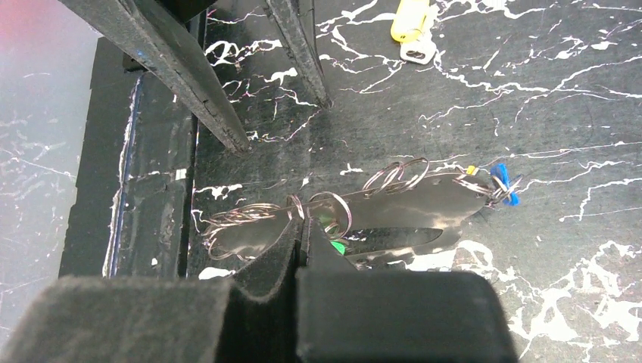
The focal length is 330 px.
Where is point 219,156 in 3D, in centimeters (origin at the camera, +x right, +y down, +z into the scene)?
(-8.5, -2.3, 27.1)

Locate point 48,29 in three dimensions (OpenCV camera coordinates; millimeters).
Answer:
(-324, -184, 385)

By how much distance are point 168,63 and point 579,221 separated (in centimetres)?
22.9

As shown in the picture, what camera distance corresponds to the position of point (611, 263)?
18.3 centimetres

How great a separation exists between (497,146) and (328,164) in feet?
0.377

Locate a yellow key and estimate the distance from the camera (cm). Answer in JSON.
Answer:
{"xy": [412, 20], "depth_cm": 25.3}

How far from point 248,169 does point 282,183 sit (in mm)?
32

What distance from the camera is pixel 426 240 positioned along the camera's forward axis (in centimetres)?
21.2

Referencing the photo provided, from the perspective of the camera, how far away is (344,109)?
9.95 inches

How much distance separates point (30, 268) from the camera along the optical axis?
29.2cm

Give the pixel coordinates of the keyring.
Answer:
(245,215)

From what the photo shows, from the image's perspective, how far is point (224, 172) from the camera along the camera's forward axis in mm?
265

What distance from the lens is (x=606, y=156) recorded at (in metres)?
0.197

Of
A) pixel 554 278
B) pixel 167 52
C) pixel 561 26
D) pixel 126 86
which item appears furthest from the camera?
pixel 126 86

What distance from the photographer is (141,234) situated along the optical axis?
10.73 inches

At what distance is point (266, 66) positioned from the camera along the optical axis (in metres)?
0.283

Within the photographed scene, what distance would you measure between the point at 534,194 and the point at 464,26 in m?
0.134

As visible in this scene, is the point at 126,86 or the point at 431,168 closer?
the point at 431,168

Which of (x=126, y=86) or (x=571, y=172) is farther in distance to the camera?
(x=126, y=86)
